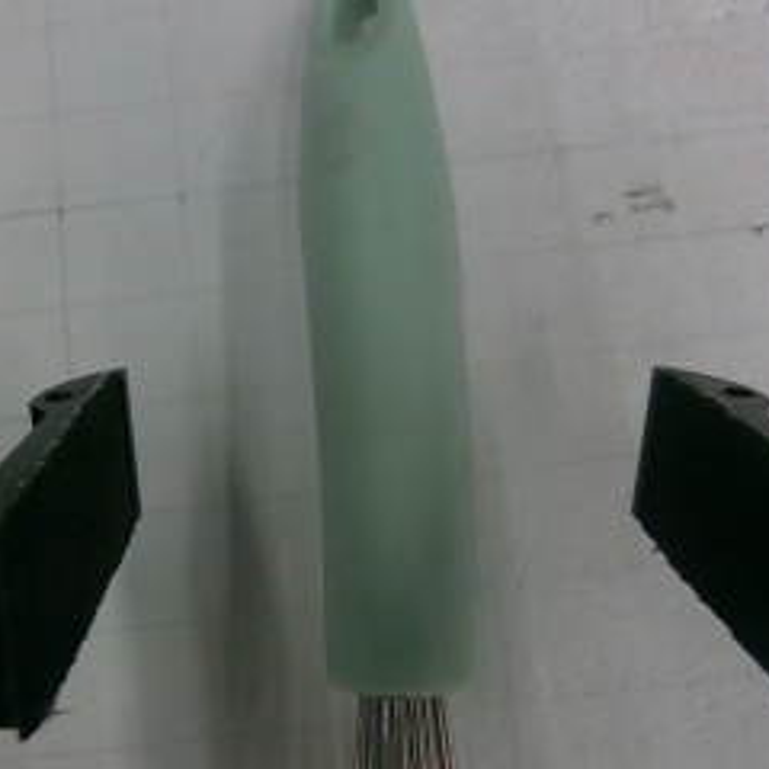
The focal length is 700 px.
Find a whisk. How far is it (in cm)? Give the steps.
Position in the image: (389, 370)
Endpoints: (316, 388), (466, 379)
Size in pixels = √((466 − 316)² + (388 − 379)²) = 150 px
True size ≈ 2.4 cm
Distance = focal length × true size ÷ size in pixels = 700 × 2.4 ÷ 150 = 11.2 cm
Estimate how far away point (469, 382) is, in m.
0.13
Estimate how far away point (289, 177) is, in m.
0.13
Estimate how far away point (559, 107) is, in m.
0.13
